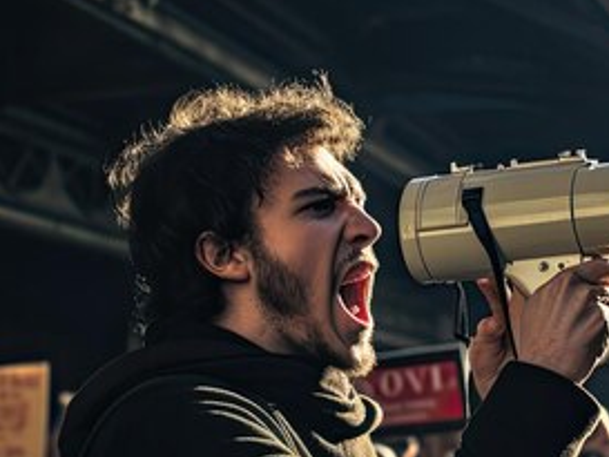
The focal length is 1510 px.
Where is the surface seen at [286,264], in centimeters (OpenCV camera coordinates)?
(-2, 5, 194)

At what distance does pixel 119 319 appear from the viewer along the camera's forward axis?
428 inches

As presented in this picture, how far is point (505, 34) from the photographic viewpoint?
22.8ft

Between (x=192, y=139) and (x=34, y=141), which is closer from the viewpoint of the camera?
(x=192, y=139)

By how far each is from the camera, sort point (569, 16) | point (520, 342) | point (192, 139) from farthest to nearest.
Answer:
1. point (569, 16)
2. point (192, 139)
3. point (520, 342)

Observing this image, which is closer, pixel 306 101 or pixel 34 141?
pixel 306 101

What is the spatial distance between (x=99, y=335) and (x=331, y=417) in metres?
9.67

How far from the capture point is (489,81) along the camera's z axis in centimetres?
732

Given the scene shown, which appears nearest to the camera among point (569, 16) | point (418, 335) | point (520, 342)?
point (520, 342)

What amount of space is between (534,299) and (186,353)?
42 centimetres

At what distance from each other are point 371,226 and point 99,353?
948 cm

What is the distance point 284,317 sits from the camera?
1.93 m

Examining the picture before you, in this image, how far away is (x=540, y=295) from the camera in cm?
179

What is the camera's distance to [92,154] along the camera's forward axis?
8984mm

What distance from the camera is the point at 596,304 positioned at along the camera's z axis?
5.81 feet

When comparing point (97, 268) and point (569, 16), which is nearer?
point (569, 16)

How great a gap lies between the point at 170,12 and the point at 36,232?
248 centimetres

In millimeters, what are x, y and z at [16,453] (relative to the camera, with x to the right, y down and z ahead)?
(-1119, 881, 6002)

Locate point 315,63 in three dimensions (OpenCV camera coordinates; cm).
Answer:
(6, -81, 746)

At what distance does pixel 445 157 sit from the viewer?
10133mm

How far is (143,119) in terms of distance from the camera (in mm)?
8574

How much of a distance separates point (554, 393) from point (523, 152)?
8.48 metres

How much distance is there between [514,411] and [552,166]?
489mm
